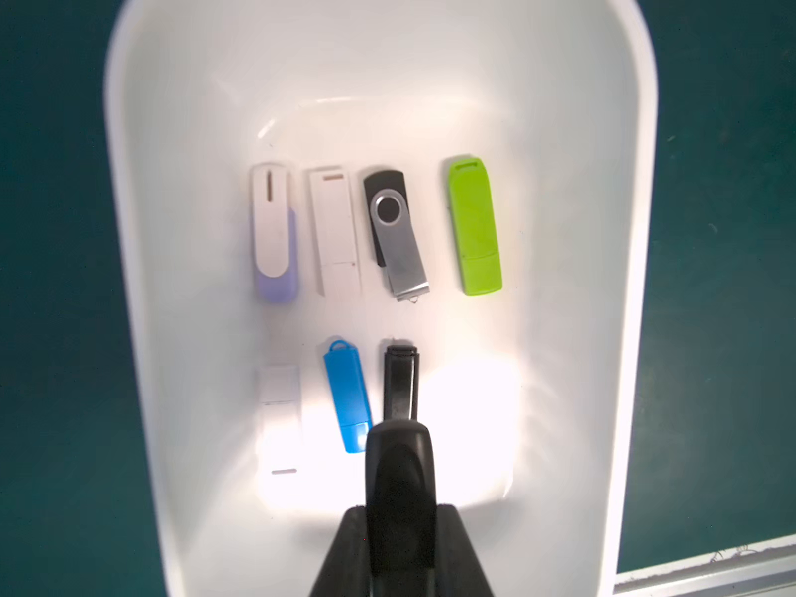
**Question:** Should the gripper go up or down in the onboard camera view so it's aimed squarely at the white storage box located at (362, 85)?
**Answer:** Up.

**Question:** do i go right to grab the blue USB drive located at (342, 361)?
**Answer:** No.

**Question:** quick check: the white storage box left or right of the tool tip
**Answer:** Left.

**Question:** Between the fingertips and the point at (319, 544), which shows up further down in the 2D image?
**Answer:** The point at (319, 544).

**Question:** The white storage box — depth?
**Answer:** Around 5.6 inches.

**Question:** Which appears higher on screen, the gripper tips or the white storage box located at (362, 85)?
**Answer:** The white storage box located at (362, 85).

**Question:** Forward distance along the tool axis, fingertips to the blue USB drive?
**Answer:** Around 3.1 inches.

